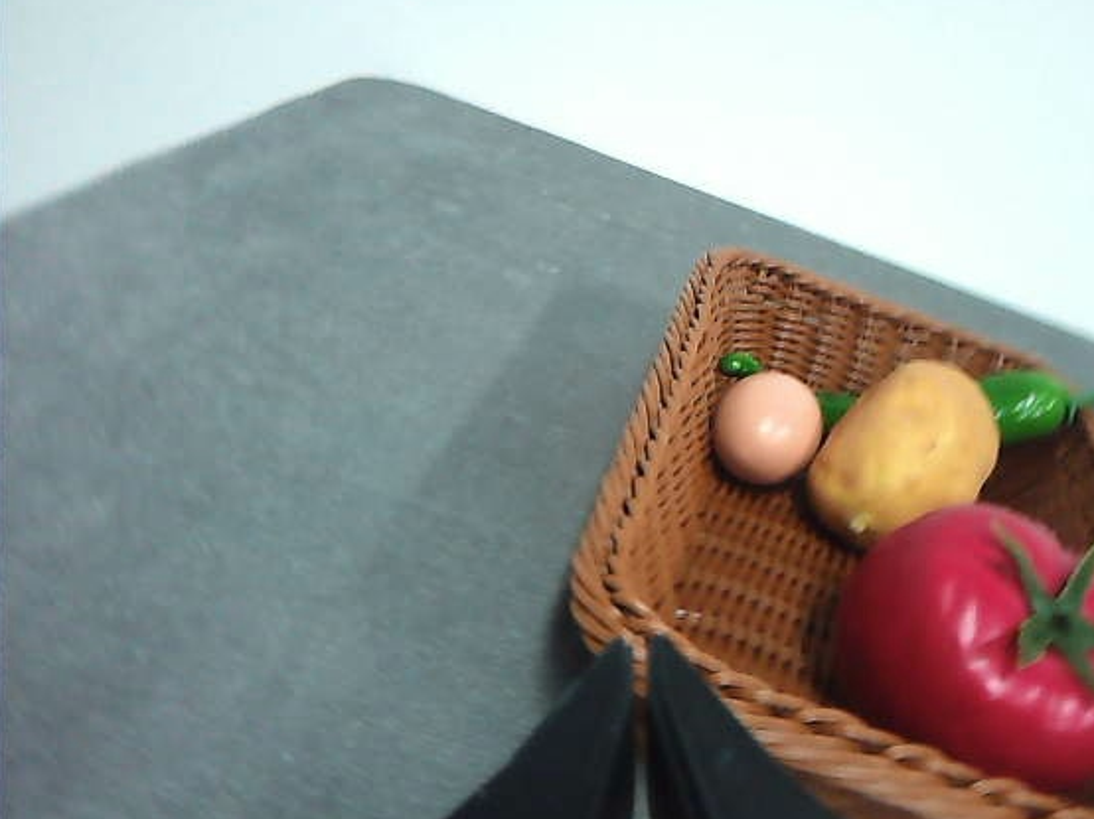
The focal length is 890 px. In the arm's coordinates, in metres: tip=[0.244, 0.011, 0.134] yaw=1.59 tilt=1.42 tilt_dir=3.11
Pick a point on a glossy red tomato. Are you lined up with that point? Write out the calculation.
Glossy red tomato: at (990, 638)
Where the gripper would land, going straight down: below the picture
Offset right in the picture ≈ 0.108 m
Offset up in the picture ≈ 0.086 m
Picture right, in the arm's axes = (cos(yaw), sin(yaw)) = (cos(1.59), sin(1.59)) = (-0.019, 1.000)
Picture up, in the arm's axes = (-sin(yaw), cos(yaw)) = (-1.000, -0.019)
Move = offset right × picture right + offset up × picture up = 0.108 × (-0.019, 1.000) + 0.086 × (-1.000, -0.019) = (-0.088, 0.106) m
New position = tip + move = (0.244, 0.011) + (-0.088, 0.106) = (0.156, 0.117) m
Distance to move = √((-0.088)² + 0.106²) = 0.138 m
Lined up (within 0.02 m)? 0.138 ≥ 0.02, so no
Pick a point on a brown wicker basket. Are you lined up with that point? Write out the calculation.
Brown wicker basket: at (658, 537)
Where the gripper would land, going straight down: below the picture
Offset right in the picture ≈ 0.029 m
Offset up in the picture ≈ 0.136 m
Picture right, in the arm's axes = (cos(yaw), sin(yaw)) = (cos(1.59), sin(1.59)) = (-0.019, 1.000)
Picture up, in the arm's axes = (-sin(yaw), cos(yaw)) = (-1.000, -0.019)
Move = offset right × picture right + offset up × picture up = 0.029 × (-0.019, 1.000) + 0.136 × (-1.000, -0.019) = (-0.137, 0.026) m
New position = tip + move = (0.244, 0.011) + (-0.137, 0.026) = (0.107, 0.037) m
Distance to move = √((-0.137)² + 0.026²) = 0.139 m
Lined up (within 0.02 m)? 0.139 ≥ 0.02, so no
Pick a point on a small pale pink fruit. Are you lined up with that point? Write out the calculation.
Small pale pink fruit: at (767, 425)
Where the gripper would land, going straight down: below the picture
Offset right in the picture ≈ 0.069 m
Offset up in the picture ≈ 0.210 m
Picture right, in the arm's axes = (cos(yaw), sin(yaw)) = (cos(1.59), sin(1.59)) = (-0.019, 1.000)
Picture up, in the arm's axes = (-sin(yaw), cos(yaw)) = (-1.000, -0.019)
Move = offset right × picture right + offset up × picture up = 0.069 × (-0.019, 1.000) + 0.210 × (-1.000, -0.019) = (-0.211, 0.065) m
New position = tip + move = (0.244, 0.011) + (-0.211, 0.065) = (0.033, 0.076) m
Distance to move = √((-0.211)² + 0.065²) = 0.221 m
Lined up (within 0.02 m)? 0.221 ≥ 0.02, so no
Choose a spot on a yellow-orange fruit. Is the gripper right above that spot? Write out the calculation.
Yellow-orange fruit: at (907, 450)
Where the gripper would land, going straight down: below the picture
Offset right in the picture ≈ 0.113 m
Offset up in the picture ≈ 0.185 m
Picture right, in the arm's axes = (cos(yaw), sin(yaw)) = (cos(1.59), sin(1.59)) = (-0.019, 1.000)
Picture up, in the arm's axes = (-sin(yaw), cos(yaw)) = (-1.000, -0.019)
Move = offset right × picture right + offset up × picture up = 0.113 × (-0.019, 1.000) + 0.185 × (-1.000, -0.019) = (-0.187, 0.109) m
New position = tip + move = (0.244, 0.011) + (-0.187, 0.109) = (0.057, 0.120) m
Distance to move = √((-0.187)² + 0.109²) = 0.216 m
Lined up (within 0.02 m)? 0.216 ≥ 0.02, so no
